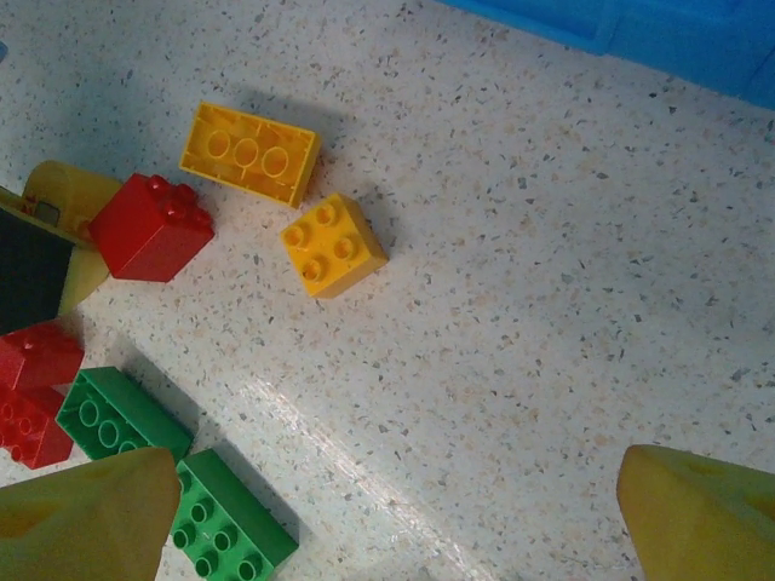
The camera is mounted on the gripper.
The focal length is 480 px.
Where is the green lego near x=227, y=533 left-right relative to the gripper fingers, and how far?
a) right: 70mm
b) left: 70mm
b) left: 70mm
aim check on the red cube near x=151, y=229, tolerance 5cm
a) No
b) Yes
a) No
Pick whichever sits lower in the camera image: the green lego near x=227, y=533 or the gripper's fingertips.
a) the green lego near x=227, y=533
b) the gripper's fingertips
a) the green lego near x=227, y=533
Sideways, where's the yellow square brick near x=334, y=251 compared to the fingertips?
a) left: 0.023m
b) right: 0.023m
a) left: 0.023m
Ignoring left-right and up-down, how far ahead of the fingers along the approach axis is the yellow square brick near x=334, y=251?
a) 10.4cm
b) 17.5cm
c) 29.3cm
a) 10.4cm
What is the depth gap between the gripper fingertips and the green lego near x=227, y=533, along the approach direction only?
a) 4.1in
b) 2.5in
b) 2.5in
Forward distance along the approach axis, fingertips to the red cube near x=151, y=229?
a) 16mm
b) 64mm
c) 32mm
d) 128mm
d) 128mm
